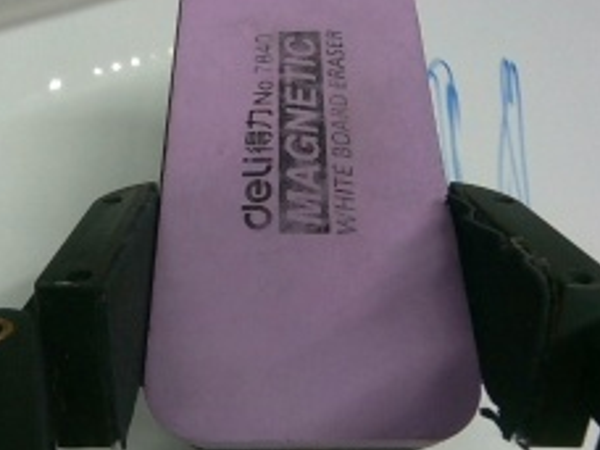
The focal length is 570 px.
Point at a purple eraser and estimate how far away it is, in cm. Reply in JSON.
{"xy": [311, 348], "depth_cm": 8.0}
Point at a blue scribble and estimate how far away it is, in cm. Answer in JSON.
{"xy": [511, 127], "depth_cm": 22.1}
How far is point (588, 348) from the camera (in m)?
0.068
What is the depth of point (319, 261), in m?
0.085
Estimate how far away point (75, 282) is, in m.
0.066
